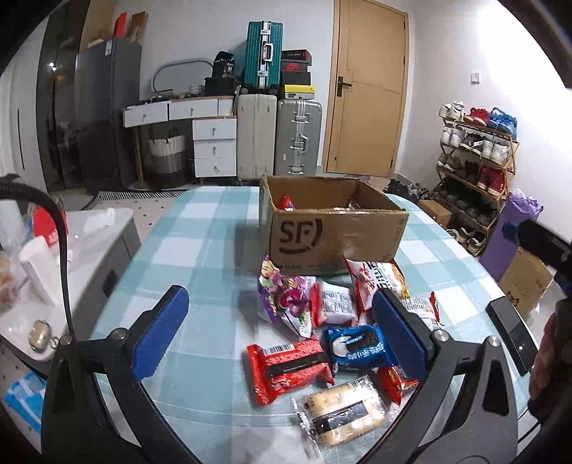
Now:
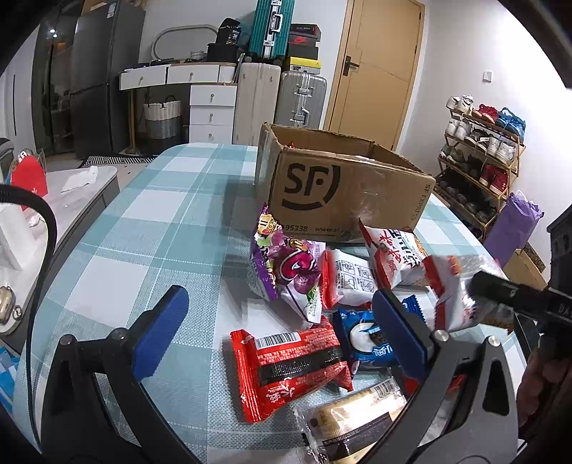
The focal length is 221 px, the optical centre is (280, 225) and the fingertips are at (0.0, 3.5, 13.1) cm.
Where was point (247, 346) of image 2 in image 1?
[258, 355]
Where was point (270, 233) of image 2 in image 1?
[270, 275]
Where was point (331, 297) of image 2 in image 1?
[318, 318]
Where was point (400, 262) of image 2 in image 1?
[374, 289]
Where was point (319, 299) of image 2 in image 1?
[309, 321]
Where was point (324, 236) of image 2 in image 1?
[315, 270]
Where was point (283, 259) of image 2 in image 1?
[280, 294]
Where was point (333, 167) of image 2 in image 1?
[316, 220]
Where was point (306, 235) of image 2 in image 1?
[300, 271]
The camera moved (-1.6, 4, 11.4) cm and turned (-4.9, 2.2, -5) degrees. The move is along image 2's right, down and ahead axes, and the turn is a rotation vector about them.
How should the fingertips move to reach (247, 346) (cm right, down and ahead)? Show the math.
Match in image 1: (258, 355)
Lens distortion: too large to triangulate
Depth by eye ≈ 14.3 cm
Right of the camera ≈ -2.4 cm
Down from the camera ≈ 8.8 cm
From the fingertips = (right, down, depth) − fingertips = (-2.4, 8.8, 14.3) − (0.0, 3.5, 13.1) = (-2.4, 5.3, 1.2) cm
Is that point where the fingertips would close? no
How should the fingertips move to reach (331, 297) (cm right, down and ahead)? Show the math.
Match in image 1: (318, 318)
Lens distortion: small
Without the rotation = (318, 318) rotated by (4.9, -2.2, 5) degrees = (301, 299)
Parallax in x = 301 − 331 = -30 px
Pixels from centre = 301 − 280 = 21 px
Depth = (focal length × move right − pixels from centre × move ahead) / parallax = (221 × (-1.6) − 21 × 11.4) / (-30) = (-353.6 − 239.4) / (-30) = -593 / (-30) = 19.8 cm
Right of the camera ≈ 4.8 cm
Down from the camera ≈ 6.9 cm
From the fingertips = (right, down, depth) − fingertips = (4.8, 6.9, 19.8) − (0.0, 3.5, 13.1) = (4.8, 3.4, 6.7) cm
Is that point where the fingertips would close? no
